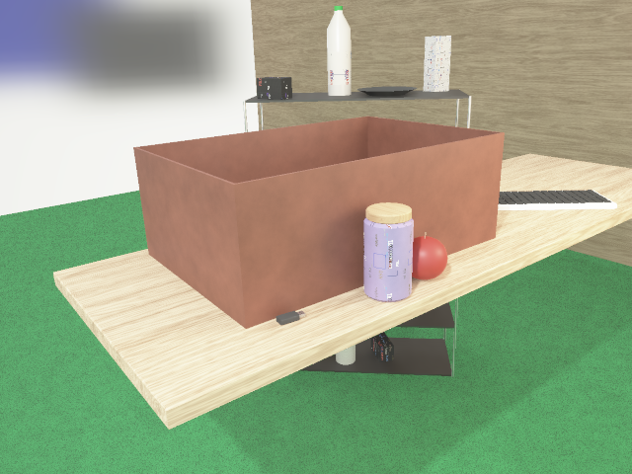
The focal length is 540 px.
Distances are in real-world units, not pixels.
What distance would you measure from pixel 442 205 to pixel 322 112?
168.71 inches

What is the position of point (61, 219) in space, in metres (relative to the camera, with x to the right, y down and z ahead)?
(-2.118, -0.144, 4.482)

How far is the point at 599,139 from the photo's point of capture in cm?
319.3

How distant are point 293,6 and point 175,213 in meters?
4.688

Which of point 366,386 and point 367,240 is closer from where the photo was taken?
point 367,240

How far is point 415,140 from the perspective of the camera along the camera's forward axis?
1245 mm

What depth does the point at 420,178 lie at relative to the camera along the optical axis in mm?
943

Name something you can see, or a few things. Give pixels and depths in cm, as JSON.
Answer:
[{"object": "plug", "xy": [289, 317], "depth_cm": 80.8}]

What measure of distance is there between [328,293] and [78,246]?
3434mm

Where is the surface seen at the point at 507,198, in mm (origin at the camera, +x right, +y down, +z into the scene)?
(477, -95, 1343)

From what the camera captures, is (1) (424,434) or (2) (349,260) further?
(1) (424,434)

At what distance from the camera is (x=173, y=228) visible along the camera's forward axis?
3.123 ft

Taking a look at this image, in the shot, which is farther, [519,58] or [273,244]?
[519,58]

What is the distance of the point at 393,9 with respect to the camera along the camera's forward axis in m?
4.173

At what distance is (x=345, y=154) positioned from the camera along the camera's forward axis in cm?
134.2

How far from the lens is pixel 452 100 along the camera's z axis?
394.1 cm

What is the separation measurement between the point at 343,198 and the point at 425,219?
20.6 centimetres

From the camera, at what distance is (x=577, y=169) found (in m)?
1.692
